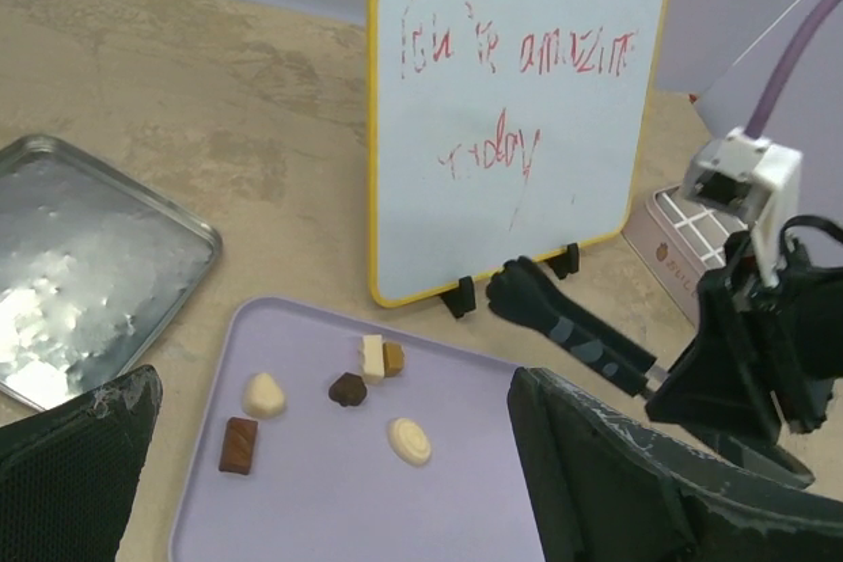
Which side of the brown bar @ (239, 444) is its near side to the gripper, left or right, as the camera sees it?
right
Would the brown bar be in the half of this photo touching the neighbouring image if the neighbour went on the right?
no
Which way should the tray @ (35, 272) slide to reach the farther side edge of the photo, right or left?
right
